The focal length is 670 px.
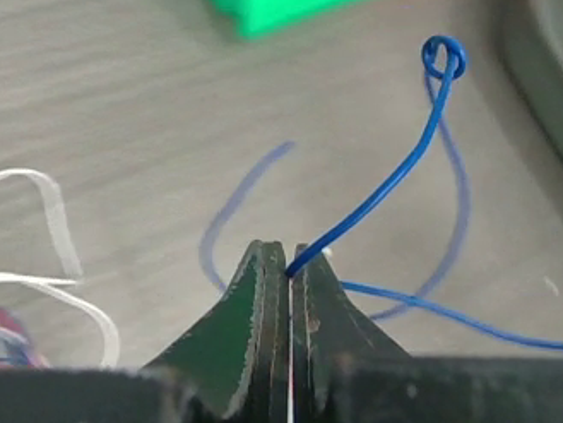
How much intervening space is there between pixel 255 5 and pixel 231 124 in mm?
70

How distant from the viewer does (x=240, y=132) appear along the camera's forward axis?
39.7cm

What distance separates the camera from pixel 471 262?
0.45 meters

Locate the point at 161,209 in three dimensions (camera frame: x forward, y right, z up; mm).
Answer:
(367, -65, 1)

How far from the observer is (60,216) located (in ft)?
1.13

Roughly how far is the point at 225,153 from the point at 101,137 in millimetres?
70

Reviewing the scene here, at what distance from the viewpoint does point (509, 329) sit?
0.45 meters

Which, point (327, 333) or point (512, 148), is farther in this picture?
point (512, 148)

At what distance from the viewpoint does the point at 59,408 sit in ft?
0.11

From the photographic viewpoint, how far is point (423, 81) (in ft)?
1.53

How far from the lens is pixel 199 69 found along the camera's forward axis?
1.293 feet

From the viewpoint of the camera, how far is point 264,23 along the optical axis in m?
0.38

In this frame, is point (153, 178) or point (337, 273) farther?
point (337, 273)

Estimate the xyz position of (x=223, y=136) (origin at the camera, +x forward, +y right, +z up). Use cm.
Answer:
(39.1, -3.4, 4.4)

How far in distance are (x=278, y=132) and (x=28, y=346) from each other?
0.18 meters

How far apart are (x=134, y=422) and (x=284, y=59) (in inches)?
15.84

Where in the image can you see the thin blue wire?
[385, 180]
